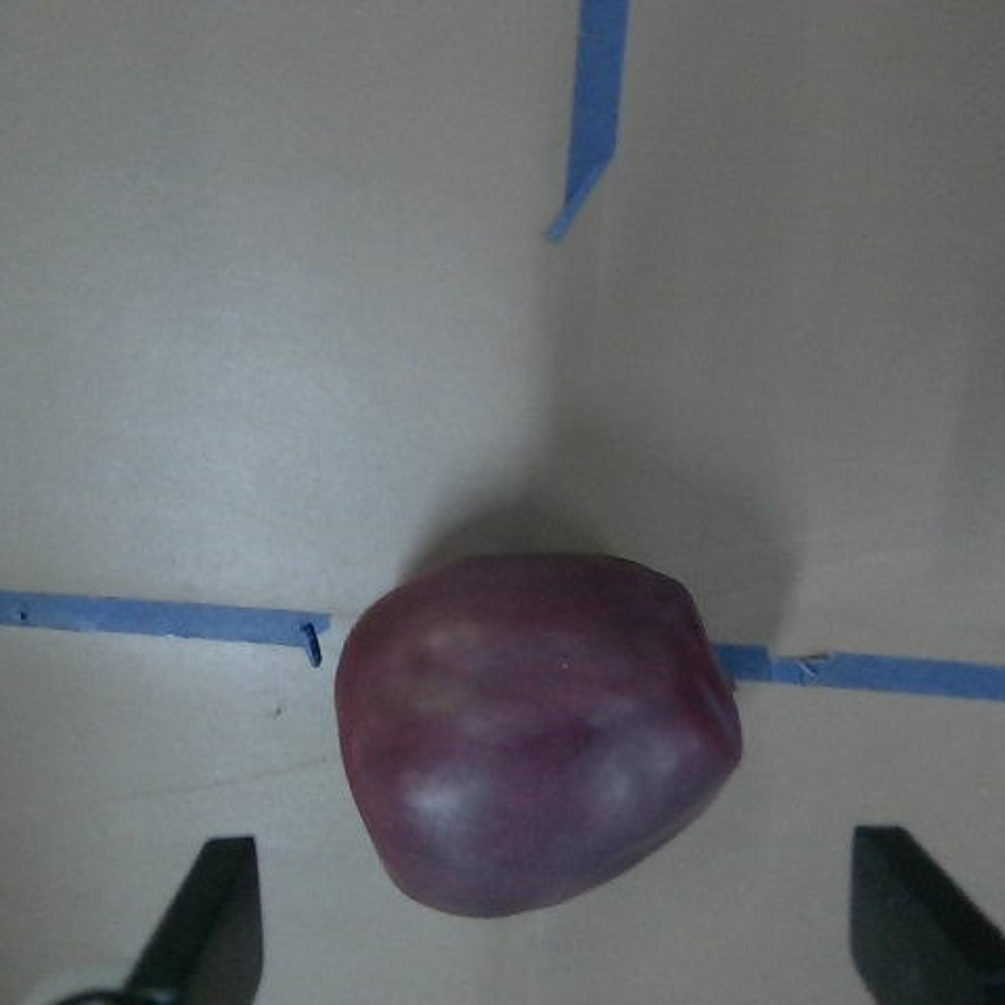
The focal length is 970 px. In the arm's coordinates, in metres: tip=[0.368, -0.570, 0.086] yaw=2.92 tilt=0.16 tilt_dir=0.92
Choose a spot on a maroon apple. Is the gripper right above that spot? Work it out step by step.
Maroon apple: at (541, 717)
Spot straight below the gripper: (548, 739)
Offset right in the image ≈ -0.002 m
Offset up in the image ≈ 0.004 m
Image right, in the arm's axes = (cos(yaw), sin(yaw)) = (cos(2.92), sin(2.92)) = (-0.976, 0.220)
Image up, in the arm's axes = (-sin(yaw), cos(yaw)) = (-0.220, -0.976)
Move = offset right × image right + offset up × image up = -0.002 × (-0.976, 0.220) + 0.004 × (-0.220, -0.976) = (0.001, -0.004) m
Target = tip + move = (0.368, -0.570) + (0.001, -0.004) = (0.369, -0.574) m
Length of the move = √(0.001² + (-0.004)²) = 0.004 m
Lined up (within 0.02 m)? 0.004 < 0.02, so yes
